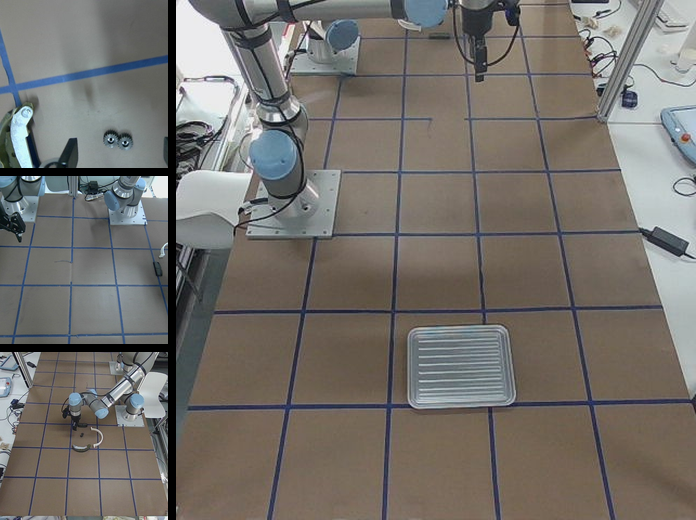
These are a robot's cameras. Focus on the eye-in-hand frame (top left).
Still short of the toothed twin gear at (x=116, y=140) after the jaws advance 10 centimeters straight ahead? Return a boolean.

false

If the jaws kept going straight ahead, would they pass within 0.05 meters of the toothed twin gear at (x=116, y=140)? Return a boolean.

true

